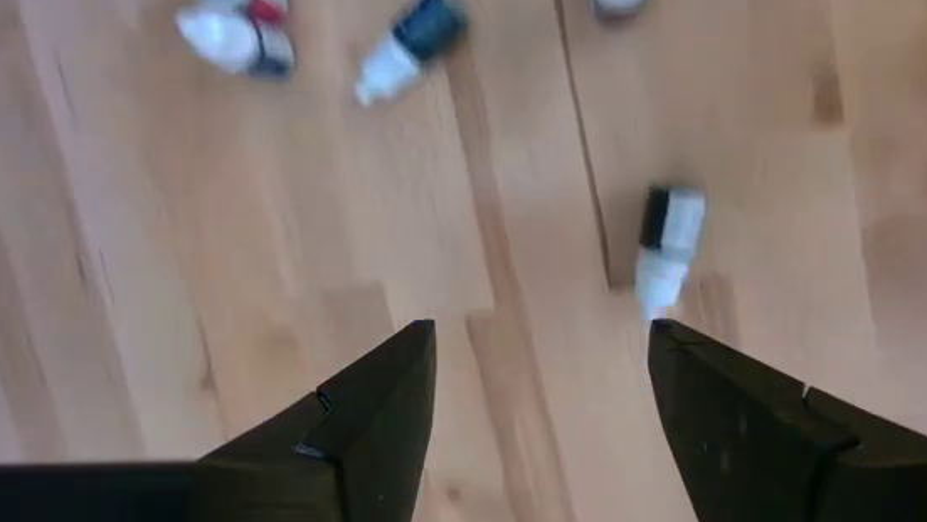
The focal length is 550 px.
### The small white-capped bottle at (244, 46): lateral and vertical shift needed to align the TCP?
left by 3.8 in, up by 2.3 in

### How far ahead along the tool axis is the small white-capped bottle at (244, 46) from the TCP?
4.0 in

